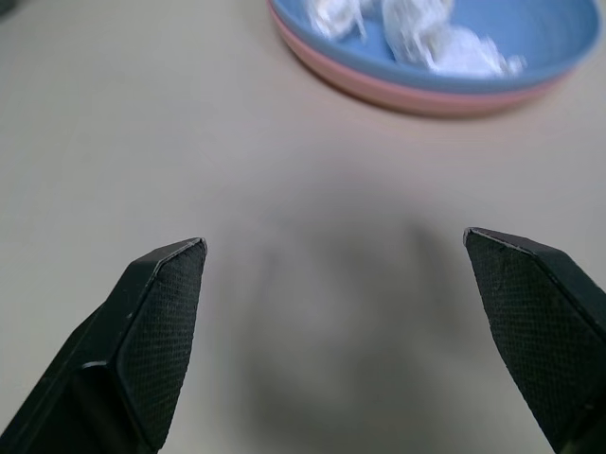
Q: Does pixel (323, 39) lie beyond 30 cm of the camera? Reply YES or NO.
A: NO.
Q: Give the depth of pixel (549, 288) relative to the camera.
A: 6.7 cm.
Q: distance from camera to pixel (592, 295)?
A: 6.3 cm.
